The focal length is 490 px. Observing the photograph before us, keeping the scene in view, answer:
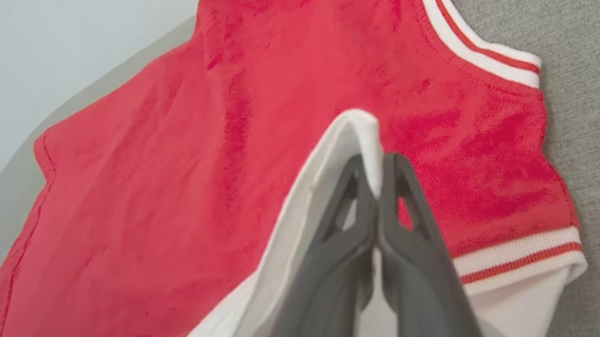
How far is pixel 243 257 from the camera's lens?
9.75 inches

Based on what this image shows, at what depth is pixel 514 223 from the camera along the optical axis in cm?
15.4

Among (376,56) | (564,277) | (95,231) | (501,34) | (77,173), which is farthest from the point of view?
(77,173)

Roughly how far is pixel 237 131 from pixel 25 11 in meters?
0.614

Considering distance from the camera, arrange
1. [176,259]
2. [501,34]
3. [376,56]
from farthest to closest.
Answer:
[176,259] > [376,56] > [501,34]

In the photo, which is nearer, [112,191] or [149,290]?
[149,290]

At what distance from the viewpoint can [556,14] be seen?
18.8 centimetres

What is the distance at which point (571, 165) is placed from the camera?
15.2 centimetres

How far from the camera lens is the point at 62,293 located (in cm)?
36.0

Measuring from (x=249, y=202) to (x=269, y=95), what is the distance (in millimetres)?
75

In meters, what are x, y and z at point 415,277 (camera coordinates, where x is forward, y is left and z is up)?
(0.074, -0.018, -0.017)

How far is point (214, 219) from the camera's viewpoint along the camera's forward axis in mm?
282

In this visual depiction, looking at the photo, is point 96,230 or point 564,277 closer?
point 564,277

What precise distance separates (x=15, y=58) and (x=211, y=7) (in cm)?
61.3

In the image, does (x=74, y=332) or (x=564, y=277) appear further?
(x=74, y=332)

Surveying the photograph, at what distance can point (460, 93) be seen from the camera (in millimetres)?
198

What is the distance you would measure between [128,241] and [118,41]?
52.4 cm

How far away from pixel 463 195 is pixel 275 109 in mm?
152

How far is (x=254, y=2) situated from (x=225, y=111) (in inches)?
3.32

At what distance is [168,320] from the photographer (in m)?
0.268

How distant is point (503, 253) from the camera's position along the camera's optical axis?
0.152m

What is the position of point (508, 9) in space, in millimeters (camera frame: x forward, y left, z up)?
(208, -95, 73)

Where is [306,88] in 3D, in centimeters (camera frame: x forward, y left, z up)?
(28.3, -0.4, 4.6)
